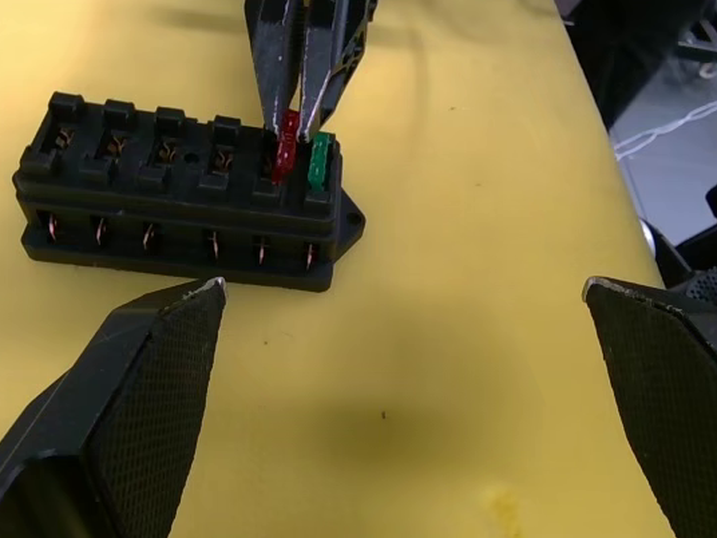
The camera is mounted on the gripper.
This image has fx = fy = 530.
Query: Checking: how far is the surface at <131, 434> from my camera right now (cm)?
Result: The surface at <131, 434> is at a depth of 6.5cm.
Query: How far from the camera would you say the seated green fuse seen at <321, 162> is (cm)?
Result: As far as I can tell, the seated green fuse seen at <321, 162> is 15.8cm from the camera.
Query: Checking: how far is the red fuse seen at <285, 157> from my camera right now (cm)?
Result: From the lens, the red fuse seen at <285, 157> is about 15.3cm away.
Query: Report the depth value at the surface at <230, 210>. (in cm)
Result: From the viewpoint of this photo, the surface at <230, 210> is 15.4cm away.
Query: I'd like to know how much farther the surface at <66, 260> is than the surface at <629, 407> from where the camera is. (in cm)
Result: The depth gap between the surface at <629, 407> and the farther surface at <66, 260> is 8.1cm.
